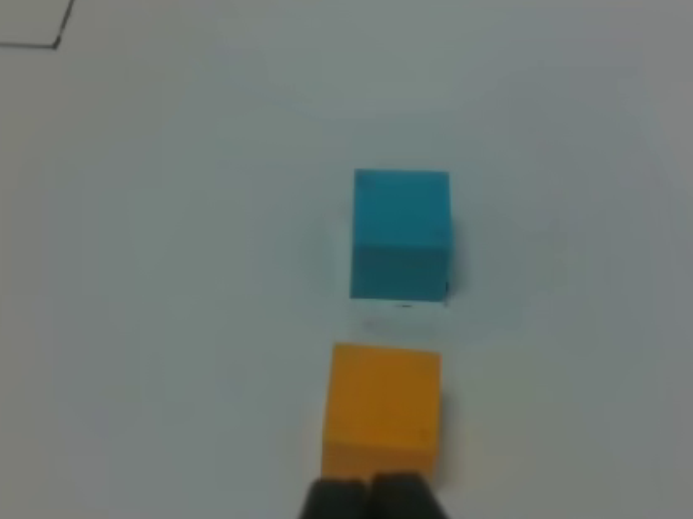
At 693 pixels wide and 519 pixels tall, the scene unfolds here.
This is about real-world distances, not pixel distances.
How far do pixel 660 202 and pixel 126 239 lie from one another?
0.802ft

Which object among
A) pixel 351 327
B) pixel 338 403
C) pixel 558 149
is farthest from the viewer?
pixel 558 149

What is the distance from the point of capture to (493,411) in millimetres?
403

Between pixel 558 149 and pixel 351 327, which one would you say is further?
pixel 558 149

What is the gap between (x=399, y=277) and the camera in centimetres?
42.2

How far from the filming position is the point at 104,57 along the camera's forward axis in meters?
0.516

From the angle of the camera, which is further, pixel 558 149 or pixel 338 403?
pixel 558 149

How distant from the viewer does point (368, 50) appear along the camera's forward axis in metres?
0.530

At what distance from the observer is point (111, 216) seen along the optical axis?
0.453 meters

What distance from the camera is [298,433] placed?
0.392 metres

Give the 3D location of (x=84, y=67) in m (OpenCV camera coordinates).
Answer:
(-0.132, -0.096, 0.511)

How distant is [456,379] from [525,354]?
3.2cm

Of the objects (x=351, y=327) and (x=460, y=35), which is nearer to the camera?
(x=351, y=327)

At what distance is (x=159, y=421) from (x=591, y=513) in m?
0.166

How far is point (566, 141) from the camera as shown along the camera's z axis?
49.7 centimetres

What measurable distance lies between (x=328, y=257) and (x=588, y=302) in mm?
113

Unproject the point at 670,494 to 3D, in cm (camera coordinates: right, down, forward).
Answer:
(12.1, 8.8, 38.5)

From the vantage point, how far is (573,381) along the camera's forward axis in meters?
0.413

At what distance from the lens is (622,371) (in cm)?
41.7

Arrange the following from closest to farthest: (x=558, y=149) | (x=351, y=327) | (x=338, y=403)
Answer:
(x=338, y=403)
(x=351, y=327)
(x=558, y=149)

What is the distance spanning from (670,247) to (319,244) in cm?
15.7

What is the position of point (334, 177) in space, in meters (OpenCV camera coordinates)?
(-0.005, -0.038, 0.475)

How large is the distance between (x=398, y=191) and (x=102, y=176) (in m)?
0.141
